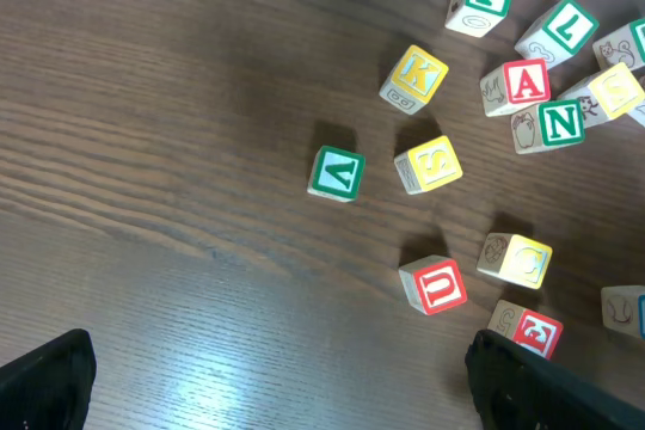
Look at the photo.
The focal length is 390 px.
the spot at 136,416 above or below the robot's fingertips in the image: Below
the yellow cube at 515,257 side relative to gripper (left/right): Right
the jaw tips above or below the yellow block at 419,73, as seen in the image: Below
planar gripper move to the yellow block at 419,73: Right by 9.5 centimeters / up by 4.4 centimeters
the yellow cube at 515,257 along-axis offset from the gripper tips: 14.9 centimeters
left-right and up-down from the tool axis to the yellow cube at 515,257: Right by 15.9 centimeters / down by 6.6 centimeters
